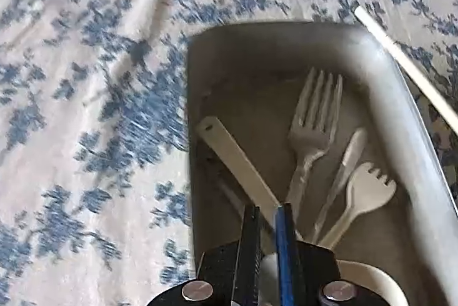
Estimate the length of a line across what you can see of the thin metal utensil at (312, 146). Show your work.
Actual size ≈ 2.5 cm
Opposite edges: (288, 140), (327, 150)
Size in pixels = √((327 − 288)² + (150 − 140)²) = 40 px
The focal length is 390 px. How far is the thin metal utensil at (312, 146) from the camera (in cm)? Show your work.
Distance from the camera = focal length × actual size / size in pixels = 390 × 2.5 / 40 = 24.4 cm
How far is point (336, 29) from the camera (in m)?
0.234
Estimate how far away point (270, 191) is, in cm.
21.8
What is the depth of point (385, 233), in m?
0.210
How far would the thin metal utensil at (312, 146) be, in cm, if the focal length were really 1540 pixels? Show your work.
Distance from the camera = focal length × actual size / size in pixels = 1540 × 2.5 / 40 = 96.2 cm
